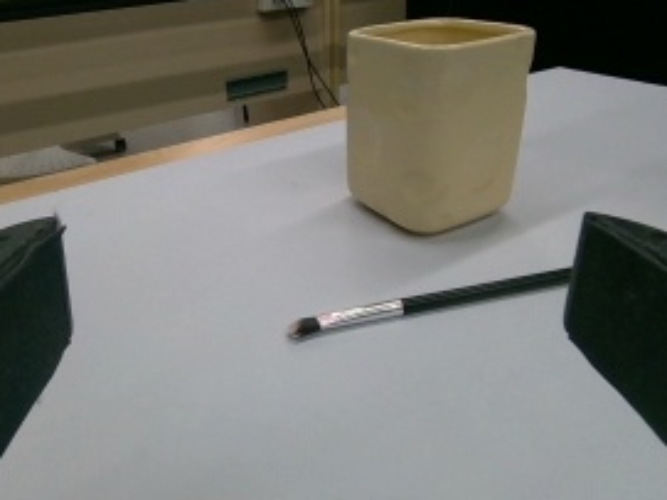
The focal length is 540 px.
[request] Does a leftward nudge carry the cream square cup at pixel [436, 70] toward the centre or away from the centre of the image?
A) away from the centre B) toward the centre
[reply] B
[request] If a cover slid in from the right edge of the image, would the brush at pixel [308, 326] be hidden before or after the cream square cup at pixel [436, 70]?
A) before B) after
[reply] B
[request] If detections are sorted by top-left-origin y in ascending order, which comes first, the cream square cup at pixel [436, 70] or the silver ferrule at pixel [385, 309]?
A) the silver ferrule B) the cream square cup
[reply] B
